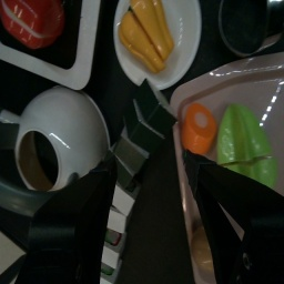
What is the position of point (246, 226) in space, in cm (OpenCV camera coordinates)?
(4.4, 2.7, 7.3)

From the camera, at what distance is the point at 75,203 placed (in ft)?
0.26

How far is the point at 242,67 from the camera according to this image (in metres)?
0.19

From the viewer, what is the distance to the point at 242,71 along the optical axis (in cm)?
19.1

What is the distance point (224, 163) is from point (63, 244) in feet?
0.59

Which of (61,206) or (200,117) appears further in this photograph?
(200,117)

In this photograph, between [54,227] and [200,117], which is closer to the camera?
[54,227]

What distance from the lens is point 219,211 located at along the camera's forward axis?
11.3cm

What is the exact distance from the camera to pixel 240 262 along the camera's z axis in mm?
79

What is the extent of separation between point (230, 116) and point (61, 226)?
0.19 meters

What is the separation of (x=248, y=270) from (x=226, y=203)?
22 millimetres

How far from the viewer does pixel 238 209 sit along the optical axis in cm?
7.7

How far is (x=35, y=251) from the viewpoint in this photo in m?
0.07

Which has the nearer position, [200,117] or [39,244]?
[39,244]

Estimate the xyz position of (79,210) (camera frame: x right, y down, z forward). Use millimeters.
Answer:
(-28, 23, 75)

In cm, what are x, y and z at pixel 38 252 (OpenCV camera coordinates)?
(-4.2, 3.4, 6.9)

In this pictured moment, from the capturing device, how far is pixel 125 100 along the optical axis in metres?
0.24

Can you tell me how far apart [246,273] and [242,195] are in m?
0.03

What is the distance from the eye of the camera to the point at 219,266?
9.9 centimetres
